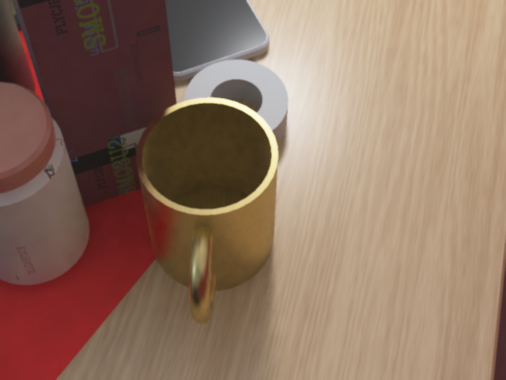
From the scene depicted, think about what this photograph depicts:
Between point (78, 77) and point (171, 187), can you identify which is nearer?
point (78, 77)

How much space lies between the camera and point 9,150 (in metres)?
0.404

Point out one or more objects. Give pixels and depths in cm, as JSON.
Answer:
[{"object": "mug", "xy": [206, 175], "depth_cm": 50.9}]

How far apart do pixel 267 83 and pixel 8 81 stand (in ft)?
0.507

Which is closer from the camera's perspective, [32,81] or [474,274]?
[474,274]

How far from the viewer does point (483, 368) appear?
0.463 m

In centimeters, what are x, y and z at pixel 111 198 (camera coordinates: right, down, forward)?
(-8.3, 0.5, 51.7)

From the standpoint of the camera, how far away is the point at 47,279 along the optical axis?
481 millimetres

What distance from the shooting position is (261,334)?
473 mm

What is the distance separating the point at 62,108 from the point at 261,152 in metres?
0.105

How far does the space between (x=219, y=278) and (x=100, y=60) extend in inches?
5.26

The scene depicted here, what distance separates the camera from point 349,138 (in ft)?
1.779

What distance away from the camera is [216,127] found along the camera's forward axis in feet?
1.540

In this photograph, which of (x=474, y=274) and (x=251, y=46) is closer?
(x=474, y=274)

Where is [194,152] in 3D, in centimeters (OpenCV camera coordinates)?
(-3.2, -2.1, 48.8)

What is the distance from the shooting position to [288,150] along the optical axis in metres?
0.538

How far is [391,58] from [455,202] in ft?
0.375

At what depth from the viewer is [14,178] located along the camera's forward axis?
0.402 m
